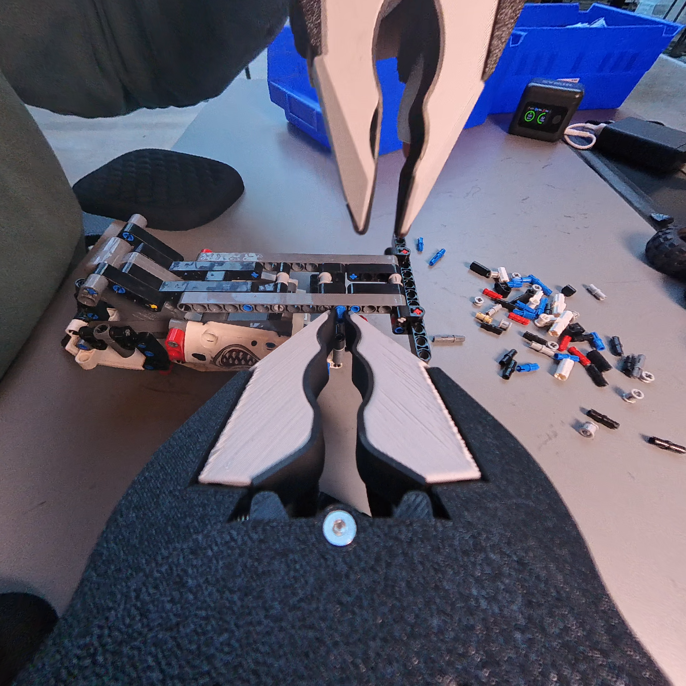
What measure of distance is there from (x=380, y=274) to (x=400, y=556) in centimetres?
14.4

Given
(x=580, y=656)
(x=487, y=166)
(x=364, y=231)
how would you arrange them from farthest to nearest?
(x=487, y=166), (x=364, y=231), (x=580, y=656)

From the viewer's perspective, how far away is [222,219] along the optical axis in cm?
31.3

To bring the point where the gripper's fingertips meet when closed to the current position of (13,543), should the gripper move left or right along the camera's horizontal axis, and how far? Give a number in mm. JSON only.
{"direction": "left", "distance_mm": 167}

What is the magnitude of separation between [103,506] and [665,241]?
0.47 meters

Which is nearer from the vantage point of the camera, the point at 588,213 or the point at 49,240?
the point at 49,240

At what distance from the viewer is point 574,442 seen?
178mm

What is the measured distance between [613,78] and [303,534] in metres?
0.77

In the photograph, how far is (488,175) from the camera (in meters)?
0.37

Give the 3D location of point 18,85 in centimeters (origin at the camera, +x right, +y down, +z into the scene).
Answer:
(-27.8, -22.0, 24.6)

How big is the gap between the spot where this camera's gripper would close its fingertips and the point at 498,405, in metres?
0.12

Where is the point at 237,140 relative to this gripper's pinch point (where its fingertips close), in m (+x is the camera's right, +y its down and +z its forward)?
(-0.156, -0.286, 0.275)

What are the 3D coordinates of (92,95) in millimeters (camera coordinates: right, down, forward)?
(-230, -227, 264)

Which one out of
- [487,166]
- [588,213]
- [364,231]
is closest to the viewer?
[364,231]

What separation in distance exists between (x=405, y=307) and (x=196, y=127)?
1.702 feet

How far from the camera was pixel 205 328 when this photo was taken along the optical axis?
0.502 feet

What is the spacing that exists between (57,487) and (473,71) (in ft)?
0.94

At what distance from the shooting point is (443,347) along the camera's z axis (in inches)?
8.60

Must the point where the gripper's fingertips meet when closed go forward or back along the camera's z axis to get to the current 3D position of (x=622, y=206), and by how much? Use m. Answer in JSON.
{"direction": "forward", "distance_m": 0.179}

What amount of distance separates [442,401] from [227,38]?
12.21 inches

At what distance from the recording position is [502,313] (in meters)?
0.24

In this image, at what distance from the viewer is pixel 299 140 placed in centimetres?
43.2

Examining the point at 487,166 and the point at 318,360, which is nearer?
the point at 318,360

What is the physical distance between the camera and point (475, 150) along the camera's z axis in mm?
416

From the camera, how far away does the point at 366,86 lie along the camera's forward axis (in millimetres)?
111

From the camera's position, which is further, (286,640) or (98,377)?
(98,377)

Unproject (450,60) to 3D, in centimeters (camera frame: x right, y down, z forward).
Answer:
(4.1, -10.8, 11.1)
